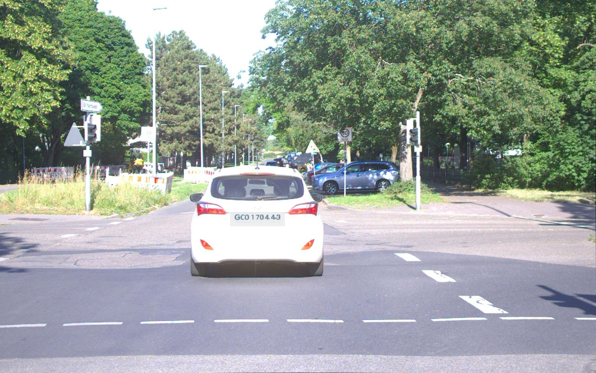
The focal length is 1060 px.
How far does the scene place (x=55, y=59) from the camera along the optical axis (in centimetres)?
6686

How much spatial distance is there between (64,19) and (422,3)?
37.3 metres

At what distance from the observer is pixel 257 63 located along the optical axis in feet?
142

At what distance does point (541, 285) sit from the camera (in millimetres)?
13645

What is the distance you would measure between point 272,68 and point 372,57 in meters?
6.37

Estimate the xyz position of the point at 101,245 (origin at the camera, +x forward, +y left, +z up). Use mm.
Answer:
(20481, 3746, -1200)

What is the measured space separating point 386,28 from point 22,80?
30.8m

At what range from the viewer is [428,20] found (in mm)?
38490

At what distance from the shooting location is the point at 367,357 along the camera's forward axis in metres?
8.71

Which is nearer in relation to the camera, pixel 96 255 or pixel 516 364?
pixel 516 364

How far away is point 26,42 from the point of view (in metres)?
66.3

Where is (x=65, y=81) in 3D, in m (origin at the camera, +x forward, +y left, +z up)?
(68.35, 14.83, 6.47)

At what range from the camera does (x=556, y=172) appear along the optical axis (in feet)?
160

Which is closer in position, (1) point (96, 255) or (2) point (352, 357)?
(2) point (352, 357)

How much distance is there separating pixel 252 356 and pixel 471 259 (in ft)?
30.1

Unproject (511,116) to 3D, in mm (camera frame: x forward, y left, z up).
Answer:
(38934, -7891, 2416)

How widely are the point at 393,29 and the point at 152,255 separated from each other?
86.2ft

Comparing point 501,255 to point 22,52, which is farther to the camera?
point 22,52

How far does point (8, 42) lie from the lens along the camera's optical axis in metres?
64.5

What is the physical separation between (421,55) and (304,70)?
466 centimetres

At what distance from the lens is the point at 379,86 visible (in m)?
38.9

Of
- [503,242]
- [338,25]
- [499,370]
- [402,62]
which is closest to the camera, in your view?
[499,370]

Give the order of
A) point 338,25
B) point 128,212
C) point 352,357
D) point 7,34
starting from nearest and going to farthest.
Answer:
1. point 352,357
2. point 128,212
3. point 338,25
4. point 7,34
